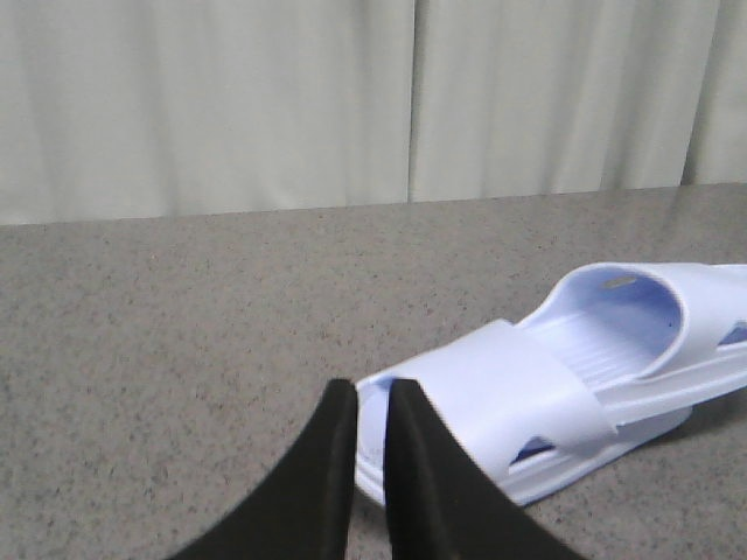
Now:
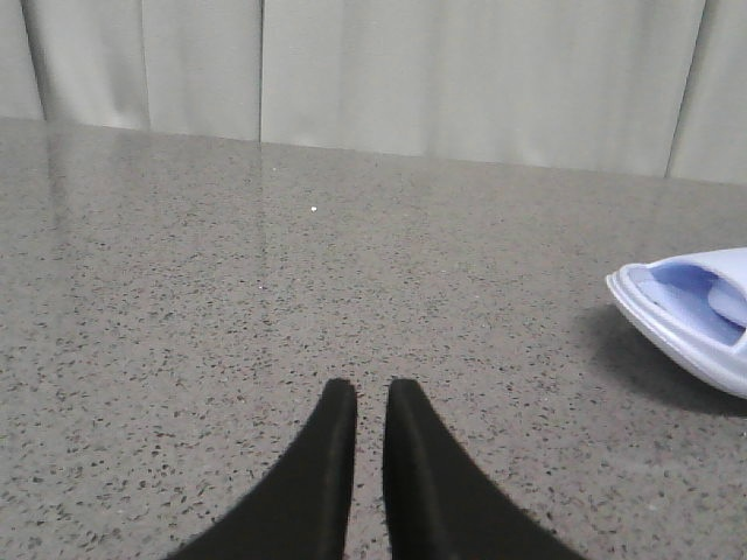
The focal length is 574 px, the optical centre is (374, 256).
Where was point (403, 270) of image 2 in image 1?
[130, 418]
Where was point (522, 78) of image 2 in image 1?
[256, 126]
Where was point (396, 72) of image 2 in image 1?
[112, 133]
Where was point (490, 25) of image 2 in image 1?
[210, 75]
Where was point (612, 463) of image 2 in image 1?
out of view
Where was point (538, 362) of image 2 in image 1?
hidden
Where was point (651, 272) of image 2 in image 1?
[375, 384]
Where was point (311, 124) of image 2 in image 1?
[17, 200]
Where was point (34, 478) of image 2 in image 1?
out of view
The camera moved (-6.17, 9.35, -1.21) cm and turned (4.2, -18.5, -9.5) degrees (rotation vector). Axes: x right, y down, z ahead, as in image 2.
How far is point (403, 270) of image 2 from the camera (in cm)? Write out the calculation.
In image 1: (130, 418)
Lens distortion: small
Corrected for the turn = (130, 418) rotated by (-4.2, 18.5, 9.5) degrees = (301, 423)
Parallax in y = 423 - 270 = 153 px
Pixels from centre = 423 - 256 = 167 px
Depth = (focal length * move down - pixels from centre * move ahead) / parallax = (574 * 9.35 - 167 * (-1.21)) / 153 = (5366.9 - (-202.07)) / 153 = 5568.97 / 153 = 36.4 cm
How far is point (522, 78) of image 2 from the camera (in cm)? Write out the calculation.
In image 1: (256, 126)
Lens distortion: small
Corrected for the turn = (256, 126) rotated by (-4.2, 18.5, 9.5) degrees = (462, 169)
Parallax in y = 169 - 78 = 91 px
Pixels from centre = 169 - 256 = -87 px
Depth = (focal length * move down - pixels from centre * move ahead) / parallax = (574 * 9.35 - (-87) * (-1.21)) / 91 = (5366.9 - 105.27) / 91 = 5261.63 / 91 = 57.8 cm
